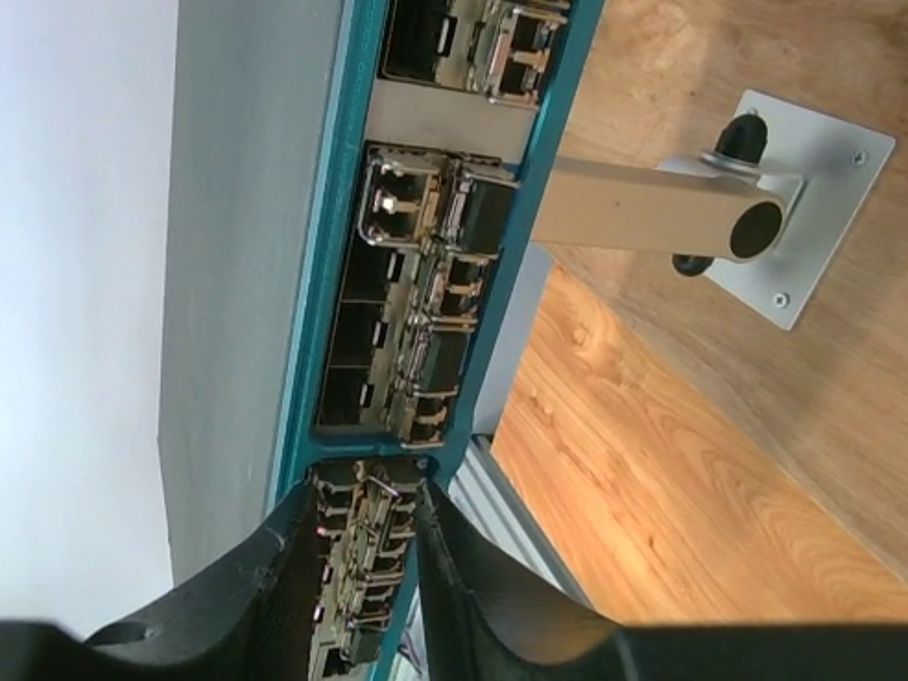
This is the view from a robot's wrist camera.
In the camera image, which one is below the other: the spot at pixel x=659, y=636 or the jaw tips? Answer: The spot at pixel x=659, y=636.
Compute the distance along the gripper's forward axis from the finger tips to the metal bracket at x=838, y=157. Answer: Roughly 23.8 cm.
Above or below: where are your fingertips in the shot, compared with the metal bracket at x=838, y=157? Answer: Below.
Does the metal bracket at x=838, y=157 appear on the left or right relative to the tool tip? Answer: Right.
